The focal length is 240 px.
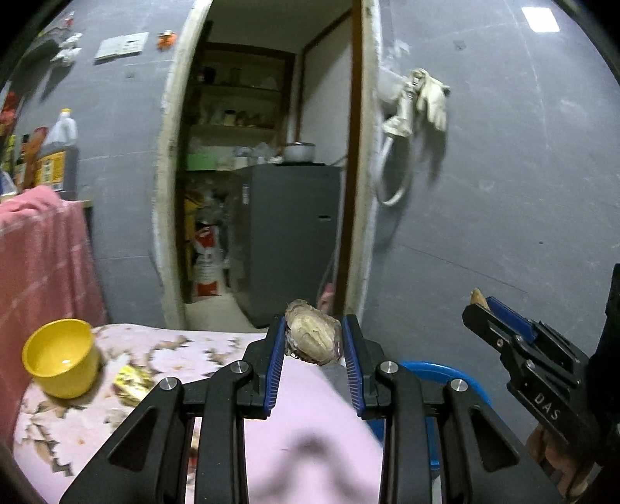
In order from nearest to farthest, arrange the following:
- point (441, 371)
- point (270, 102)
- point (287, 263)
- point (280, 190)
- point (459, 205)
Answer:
1. point (441, 371)
2. point (459, 205)
3. point (280, 190)
4. point (287, 263)
5. point (270, 102)

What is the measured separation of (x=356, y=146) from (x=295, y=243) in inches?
21.89

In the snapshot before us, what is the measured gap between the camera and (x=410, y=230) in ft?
2.739

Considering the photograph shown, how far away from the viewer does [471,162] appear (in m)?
0.568

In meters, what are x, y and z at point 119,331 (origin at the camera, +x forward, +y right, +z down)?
(0.288, -0.322, 0.118)

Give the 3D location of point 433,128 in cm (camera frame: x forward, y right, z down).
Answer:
(66.2, 43.3, -47.0)

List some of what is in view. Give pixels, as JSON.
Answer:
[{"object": "pink flowered tablecloth", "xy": [85, 428]}, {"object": "yellow bowl", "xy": [60, 356]}]

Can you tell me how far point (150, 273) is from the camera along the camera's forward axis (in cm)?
58.1

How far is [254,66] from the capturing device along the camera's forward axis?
149.8cm

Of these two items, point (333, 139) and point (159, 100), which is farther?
point (333, 139)

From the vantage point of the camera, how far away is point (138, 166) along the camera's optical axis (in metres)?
0.484

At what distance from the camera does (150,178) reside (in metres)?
0.513

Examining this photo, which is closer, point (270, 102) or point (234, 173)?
point (234, 173)

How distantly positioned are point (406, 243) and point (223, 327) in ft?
3.370

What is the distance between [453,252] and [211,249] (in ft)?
4.577

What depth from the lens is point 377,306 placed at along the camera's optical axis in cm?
102.9

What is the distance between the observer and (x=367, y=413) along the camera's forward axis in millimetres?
65

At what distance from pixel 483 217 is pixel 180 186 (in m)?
1.531
